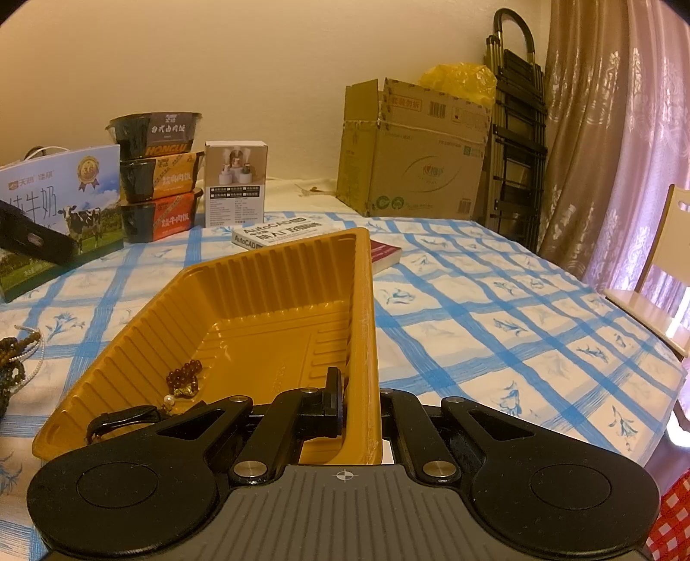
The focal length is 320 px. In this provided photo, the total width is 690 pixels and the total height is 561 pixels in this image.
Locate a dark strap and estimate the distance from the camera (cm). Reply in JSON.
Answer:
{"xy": [123, 418], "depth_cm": 13.7}

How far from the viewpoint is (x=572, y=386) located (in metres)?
0.30

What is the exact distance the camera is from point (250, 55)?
919 millimetres

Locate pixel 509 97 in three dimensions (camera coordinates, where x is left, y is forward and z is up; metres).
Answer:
(-0.824, 1.230, 1.007)

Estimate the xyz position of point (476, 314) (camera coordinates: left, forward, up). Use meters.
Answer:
(-0.186, 0.430, -0.022)

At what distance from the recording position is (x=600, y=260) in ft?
3.79

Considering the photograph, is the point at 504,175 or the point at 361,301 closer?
the point at 361,301

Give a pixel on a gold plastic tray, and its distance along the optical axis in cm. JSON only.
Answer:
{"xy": [275, 302], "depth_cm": 32.8}

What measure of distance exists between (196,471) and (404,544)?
0.04m

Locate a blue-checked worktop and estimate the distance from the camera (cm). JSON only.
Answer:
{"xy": [496, 327], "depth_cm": 40.6}

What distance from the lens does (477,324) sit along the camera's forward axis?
1.337 ft

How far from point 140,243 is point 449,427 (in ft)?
2.05

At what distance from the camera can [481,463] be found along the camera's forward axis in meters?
0.06

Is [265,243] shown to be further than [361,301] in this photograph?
Yes

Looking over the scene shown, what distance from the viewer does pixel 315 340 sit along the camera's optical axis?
0.851ft

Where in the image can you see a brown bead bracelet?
(183,376)

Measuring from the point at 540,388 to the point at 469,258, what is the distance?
1.337 feet

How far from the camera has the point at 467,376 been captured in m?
0.31

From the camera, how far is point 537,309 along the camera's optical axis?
47.8cm

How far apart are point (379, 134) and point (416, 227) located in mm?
264

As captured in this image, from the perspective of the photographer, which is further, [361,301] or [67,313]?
[67,313]
